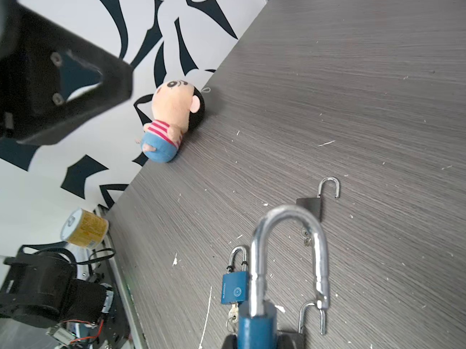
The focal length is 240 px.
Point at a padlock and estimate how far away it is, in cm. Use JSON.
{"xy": [234, 281], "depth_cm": 30.4}
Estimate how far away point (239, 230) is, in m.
0.354
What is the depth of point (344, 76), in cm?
37.5
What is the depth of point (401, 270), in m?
0.226
